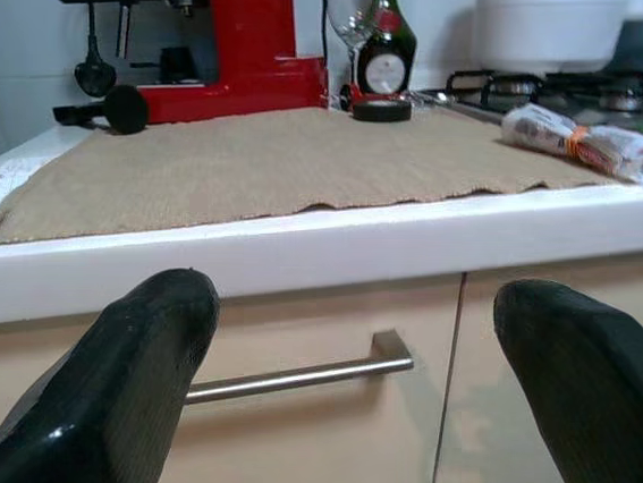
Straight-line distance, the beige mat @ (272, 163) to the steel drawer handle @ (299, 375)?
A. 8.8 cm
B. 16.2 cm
B.
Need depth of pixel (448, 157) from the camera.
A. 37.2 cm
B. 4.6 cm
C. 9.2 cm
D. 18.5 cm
A.
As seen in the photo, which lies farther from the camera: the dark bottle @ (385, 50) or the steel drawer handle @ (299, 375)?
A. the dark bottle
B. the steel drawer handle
A.
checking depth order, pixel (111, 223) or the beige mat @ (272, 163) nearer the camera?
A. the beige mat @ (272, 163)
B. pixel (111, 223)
B.
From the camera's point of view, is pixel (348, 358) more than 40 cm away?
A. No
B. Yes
A.
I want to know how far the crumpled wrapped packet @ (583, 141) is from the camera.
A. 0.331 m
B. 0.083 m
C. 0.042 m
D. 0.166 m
A.
